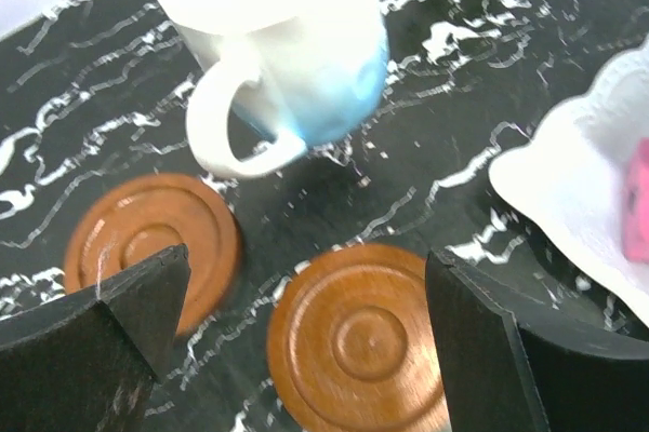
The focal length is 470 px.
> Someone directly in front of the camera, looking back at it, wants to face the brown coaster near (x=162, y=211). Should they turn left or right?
right
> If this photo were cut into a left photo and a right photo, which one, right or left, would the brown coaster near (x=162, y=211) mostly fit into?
left
